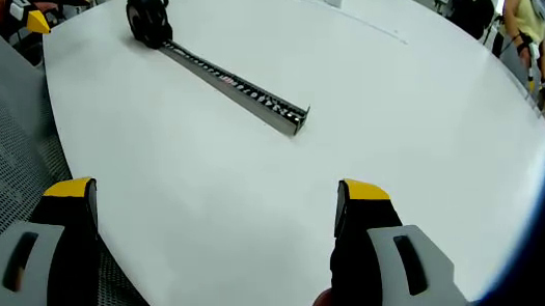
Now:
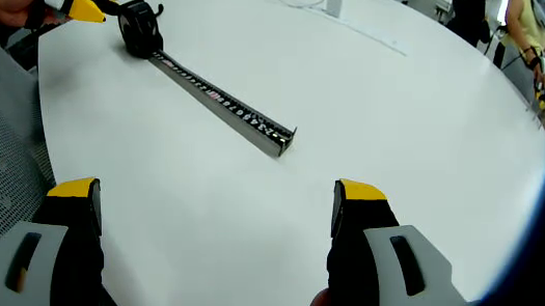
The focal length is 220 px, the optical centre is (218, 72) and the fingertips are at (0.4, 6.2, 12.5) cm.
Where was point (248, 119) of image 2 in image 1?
[263, 101]
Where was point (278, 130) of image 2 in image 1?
[292, 109]
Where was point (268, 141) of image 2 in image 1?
[283, 121]
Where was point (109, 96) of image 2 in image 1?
[122, 86]
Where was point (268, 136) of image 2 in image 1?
[283, 116]
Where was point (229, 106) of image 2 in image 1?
[243, 89]
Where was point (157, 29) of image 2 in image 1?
[166, 20]
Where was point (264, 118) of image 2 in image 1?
[277, 99]
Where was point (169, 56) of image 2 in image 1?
[179, 45]
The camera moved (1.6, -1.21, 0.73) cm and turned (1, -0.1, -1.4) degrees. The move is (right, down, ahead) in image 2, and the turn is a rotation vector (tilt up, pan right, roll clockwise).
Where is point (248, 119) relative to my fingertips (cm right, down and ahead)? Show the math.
In image 1: (263, 101)
Lens distortion: small
With the camera's turn undone = (263, 101) rotated by (-1, 0.1, 1.4) degrees = (263, 106)
Disparity in x = 263 - 248 = 15 px
Pixels from centre = 263 - 218 = 45 px
Depth = (focal length * move right - pixels from centre * move ahead) / disparity = (220 * 1.6 - 45 * 0.73) / 15 = (352 - 32.85) / 15 = 319.15 / 15 = 21.3 cm
Right of the camera ~ 3.0 cm
Down from the camera ~ 4.7 cm
Offset = (right, down, depth) - fingertips = (3.0, 4.7, 21.3) - (0.4, 6.2, 12.5) = (2.6, -1.5, 8.8) cm
Between the fingers? no
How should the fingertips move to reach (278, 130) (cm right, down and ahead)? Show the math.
In image 1: (292, 109)
Lens distortion: small
With the camera's turn undone = (292, 109) rotated by (-1, 0.1, 1.4) degrees = (292, 115)
Disparity in y = 115 - 130 = -15 px
Pixels from centre = 115 - 72 = 43 px
Depth = (focal length * move down - pixels from centre * move ahead) / disparity = (220 * (-1.21) - 43 * 0.73) / (-15) = (-266.2 - 31.39) / (-15) = -297.59 / (-15) = 19.8 cm
Right of the camera ~ 5.7 cm
Down from the camera ~ 5.4 cm
Offset = (right, down, depth) - fingertips = (5.7, 5.4, 19.8) - (0.4, 6.2, 12.5) = (5.3, -0.8, 7.3) cm
Between the fingers? no
